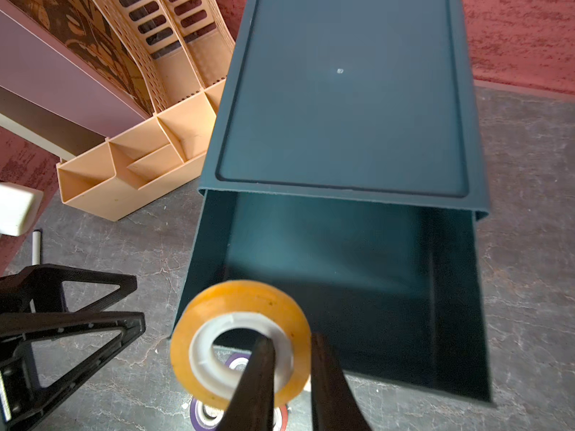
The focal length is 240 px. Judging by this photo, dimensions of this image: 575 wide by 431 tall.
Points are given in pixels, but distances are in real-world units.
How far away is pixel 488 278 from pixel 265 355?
0.38 meters

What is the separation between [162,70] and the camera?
527mm

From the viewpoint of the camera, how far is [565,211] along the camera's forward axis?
336 millimetres

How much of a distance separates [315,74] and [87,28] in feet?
1.23

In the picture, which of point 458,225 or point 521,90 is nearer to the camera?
point 458,225

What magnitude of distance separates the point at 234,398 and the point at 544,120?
1.839ft

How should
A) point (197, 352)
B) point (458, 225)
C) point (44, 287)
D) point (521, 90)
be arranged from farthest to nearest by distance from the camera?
point (521, 90)
point (44, 287)
point (458, 225)
point (197, 352)

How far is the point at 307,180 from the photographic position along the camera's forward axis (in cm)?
16.2

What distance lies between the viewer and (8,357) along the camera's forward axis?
133 millimetres

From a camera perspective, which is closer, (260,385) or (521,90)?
(260,385)

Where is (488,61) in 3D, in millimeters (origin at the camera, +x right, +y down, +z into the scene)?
(349, -249, 410)

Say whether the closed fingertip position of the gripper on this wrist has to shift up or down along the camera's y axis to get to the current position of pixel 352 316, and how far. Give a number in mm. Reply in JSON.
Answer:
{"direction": "down", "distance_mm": 26}

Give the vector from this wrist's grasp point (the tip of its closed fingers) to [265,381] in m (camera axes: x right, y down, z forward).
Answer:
(-0.008, -0.004, -0.025)

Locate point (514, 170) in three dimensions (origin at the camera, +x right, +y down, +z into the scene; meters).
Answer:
(0.347, -0.065, 0.363)

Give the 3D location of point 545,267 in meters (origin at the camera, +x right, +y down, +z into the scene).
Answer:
(0.346, 0.064, 0.321)

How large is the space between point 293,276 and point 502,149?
400 millimetres

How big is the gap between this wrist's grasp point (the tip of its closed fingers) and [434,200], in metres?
0.11

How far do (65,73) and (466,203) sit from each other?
426 mm

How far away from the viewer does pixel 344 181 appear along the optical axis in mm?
158

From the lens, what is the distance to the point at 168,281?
1.273 feet

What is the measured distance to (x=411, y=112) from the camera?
0.17 meters

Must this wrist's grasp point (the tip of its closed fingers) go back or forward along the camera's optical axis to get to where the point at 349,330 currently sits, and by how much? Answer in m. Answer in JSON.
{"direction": "forward", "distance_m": 0.097}

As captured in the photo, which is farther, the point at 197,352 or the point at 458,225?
the point at 458,225

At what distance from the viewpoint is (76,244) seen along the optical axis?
1.416 ft

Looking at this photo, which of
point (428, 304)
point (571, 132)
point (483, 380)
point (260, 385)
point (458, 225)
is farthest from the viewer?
point (571, 132)

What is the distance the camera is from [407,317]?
0.624ft

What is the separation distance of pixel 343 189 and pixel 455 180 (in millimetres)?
68
